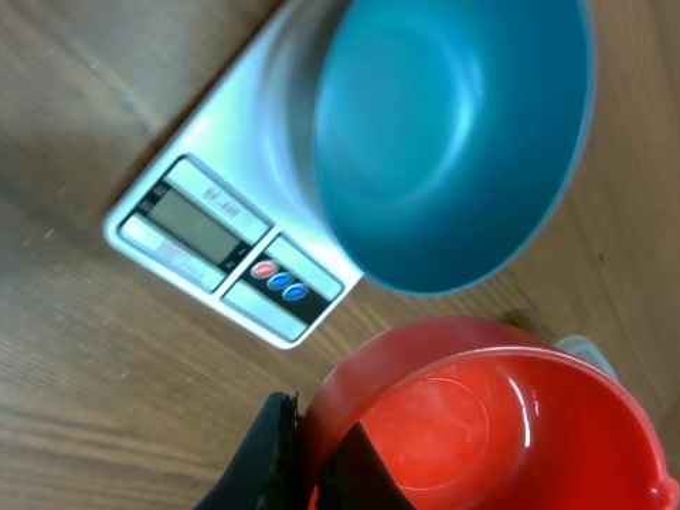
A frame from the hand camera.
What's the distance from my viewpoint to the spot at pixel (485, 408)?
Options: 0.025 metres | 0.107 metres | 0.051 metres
0.107 metres
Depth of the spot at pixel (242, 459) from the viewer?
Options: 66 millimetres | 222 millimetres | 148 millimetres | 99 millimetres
66 millimetres
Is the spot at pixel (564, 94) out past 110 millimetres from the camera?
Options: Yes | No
Yes
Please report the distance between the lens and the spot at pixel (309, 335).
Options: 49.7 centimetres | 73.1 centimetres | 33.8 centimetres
33.8 centimetres
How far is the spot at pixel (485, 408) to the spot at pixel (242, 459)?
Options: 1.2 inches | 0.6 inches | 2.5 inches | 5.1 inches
2.5 inches
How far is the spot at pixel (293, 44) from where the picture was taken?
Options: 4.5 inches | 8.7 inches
8.7 inches
